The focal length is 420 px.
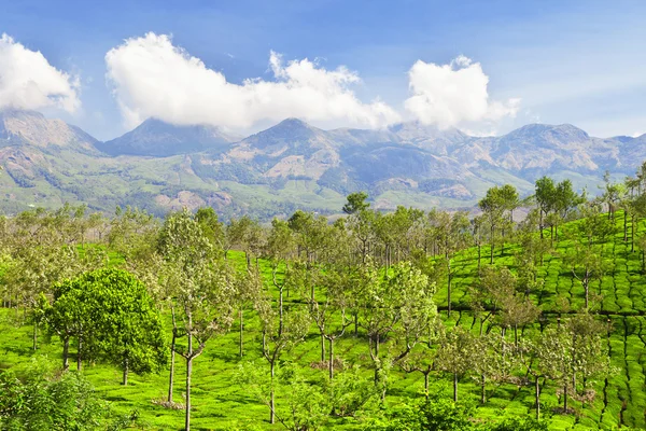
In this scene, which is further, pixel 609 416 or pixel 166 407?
pixel 609 416

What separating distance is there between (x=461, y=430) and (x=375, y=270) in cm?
3491

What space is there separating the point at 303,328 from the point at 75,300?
36.3 meters

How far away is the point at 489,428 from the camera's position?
33.2 m

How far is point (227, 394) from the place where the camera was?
7594cm

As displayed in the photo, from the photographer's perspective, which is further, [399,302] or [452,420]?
[399,302]

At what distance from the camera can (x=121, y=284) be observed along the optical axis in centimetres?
7069

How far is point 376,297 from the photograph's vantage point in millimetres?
57906

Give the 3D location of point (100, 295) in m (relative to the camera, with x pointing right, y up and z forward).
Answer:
(-35.57, -12.83, 67.75)

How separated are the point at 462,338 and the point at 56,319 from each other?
69.5 m

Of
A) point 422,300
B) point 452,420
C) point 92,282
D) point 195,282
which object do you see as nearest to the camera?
point 452,420

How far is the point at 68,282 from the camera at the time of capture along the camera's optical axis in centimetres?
7219

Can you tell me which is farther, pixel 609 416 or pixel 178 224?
pixel 609 416

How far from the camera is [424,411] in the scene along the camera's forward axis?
1283 inches

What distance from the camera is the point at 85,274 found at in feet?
244

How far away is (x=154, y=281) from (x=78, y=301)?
12.6m

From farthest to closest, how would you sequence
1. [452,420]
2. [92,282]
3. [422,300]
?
[92,282]
[422,300]
[452,420]

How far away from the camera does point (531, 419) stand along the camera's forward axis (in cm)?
3144

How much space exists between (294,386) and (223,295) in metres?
13.7

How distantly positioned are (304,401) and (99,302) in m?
41.2

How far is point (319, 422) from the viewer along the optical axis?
147 ft

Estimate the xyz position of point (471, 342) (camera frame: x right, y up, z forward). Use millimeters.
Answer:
(27446, -23454, 78500)

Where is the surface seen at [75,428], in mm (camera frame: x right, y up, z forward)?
(-15301, -13167, 26219)
